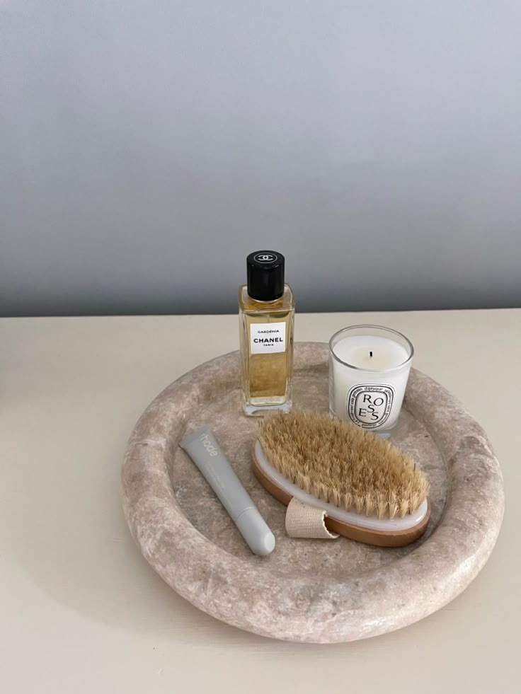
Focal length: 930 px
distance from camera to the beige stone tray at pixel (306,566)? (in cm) 57.9 centimetres
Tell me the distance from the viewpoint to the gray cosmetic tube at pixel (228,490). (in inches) 24.2 inches
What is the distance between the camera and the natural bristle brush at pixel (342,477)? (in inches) 23.3 inches
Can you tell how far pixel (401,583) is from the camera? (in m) 0.543 metres
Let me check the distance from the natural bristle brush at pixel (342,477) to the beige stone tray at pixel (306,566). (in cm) 6.0 centimetres
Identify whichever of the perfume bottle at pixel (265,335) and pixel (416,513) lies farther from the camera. the perfume bottle at pixel (265,335)
